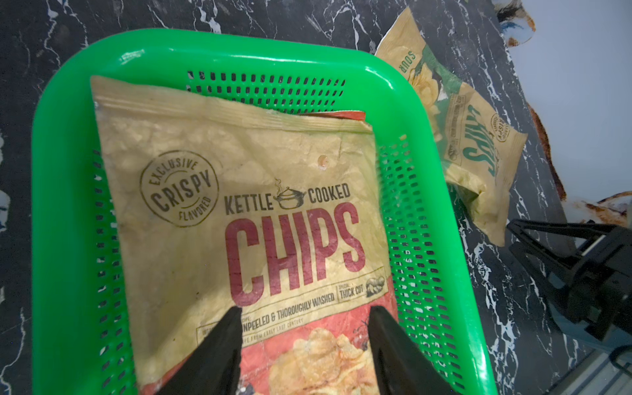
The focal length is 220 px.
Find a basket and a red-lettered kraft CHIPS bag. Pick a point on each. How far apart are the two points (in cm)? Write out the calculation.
Basket: at (82, 347), depth ≈ 10.6 cm
Red-lettered kraft CHIPS bag: at (244, 188), depth ≈ 15.7 cm
Gap in the image plane ≈ 9.7 cm
Depth gap = 15.7 - 10.6 = 5.1 cm
Straight-line distance = √(gap in the image plane² + depth gap²) = √(9.7² + 5.1²) = 11.0 cm
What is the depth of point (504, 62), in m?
0.450
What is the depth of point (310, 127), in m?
0.187
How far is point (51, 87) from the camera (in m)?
0.115
